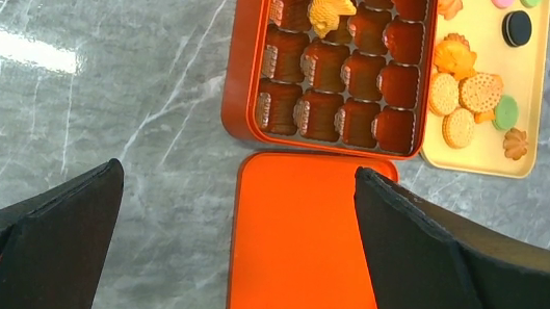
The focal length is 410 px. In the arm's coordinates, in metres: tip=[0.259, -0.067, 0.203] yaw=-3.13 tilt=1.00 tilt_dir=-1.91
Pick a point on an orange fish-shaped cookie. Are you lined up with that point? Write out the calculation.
Orange fish-shaped cookie: pixel (330, 5)
Spot straight below the gripper: (131, 152)
Gap right in the picture ≈ 0.151 m
Gap up in the picture ≈ 0.126 m
Picture right, in the arm's axes = (cos(yaw), sin(yaw)) = (cos(-3.13), sin(-3.13)) = (-1.000, -0.012)
Picture up, in the arm's axes = (-sin(yaw), cos(yaw)) = (0.012, -1.000)
Move = gap right * picture right + gap up * picture up = 0.151 * (-1.000, -0.012) + 0.126 * (0.012, -1.000) = (-0.149, -0.128) m
New position = tip + move = (0.259, -0.067) + (-0.149, -0.128) = (0.110, -0.195) m
Length of the move = sqrt((-0.149)^2 + (-0.128)^2) = 0.196 m
Lined up (within 0.02 m)? 0.196 >= 0.02, so no
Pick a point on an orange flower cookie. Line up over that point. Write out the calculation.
Orange flower cookie: pixel (459, 123)
Spot straight below the gripper: (131, 152)
Gap right in the picture ≈ 0.366 m
Gap up in the picture ≈ 0.033 m
Picture right, in the arm's axes = (cos(yaw), sin(yaw)) = (cos(-3.13), sin(-3.13)) = (-1.000, -0.012)
Picture up, in the arm's axes = (-sin(yaw), cos(yaw)) = (0.012, -1.000)
Move = gap right * picture right + gap up * picture up = 0.366 * (-1.000, -0.012) + 0.033 * (0.012, -1.000) = (-0.366, -0.037) m
New position = tip + move = (0.259, -0.067) + (-0.366, -0.037) = (-0.107, -0.104) m
Length of the move = sqrt((-0.366)^2 + (-0.037)^2) = 0.368 m
Lined up to begin with (within 0.02 m)? 0.368 >= 0.02, so no
